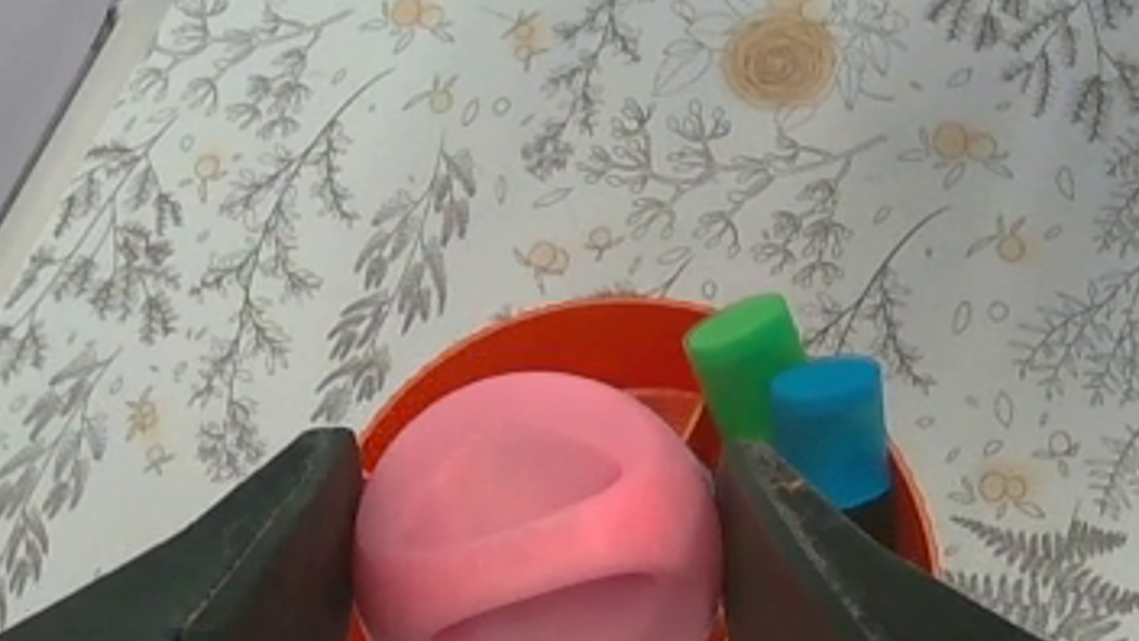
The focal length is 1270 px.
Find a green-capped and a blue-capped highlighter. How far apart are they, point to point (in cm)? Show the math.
Green-capped: at (749, 341), depth: about 28.9 cm
Blue-capped highlighter: at (826, 406), depth: about 27.7 cm
Offset in the image plane: about 2.1 cm
Depth offset = 28.9 - 27.7 = 1.2 cm
Total distance = sqrt(offset in the image plane^2 + depth offset^2) = sqrt(2.1^2 + 1.2^2) = 2.4 cm
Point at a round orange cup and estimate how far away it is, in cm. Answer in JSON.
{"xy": [619, 341], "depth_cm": 33.1}
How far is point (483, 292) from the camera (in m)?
0.432
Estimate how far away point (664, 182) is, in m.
0.435
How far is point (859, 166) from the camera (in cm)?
42.5
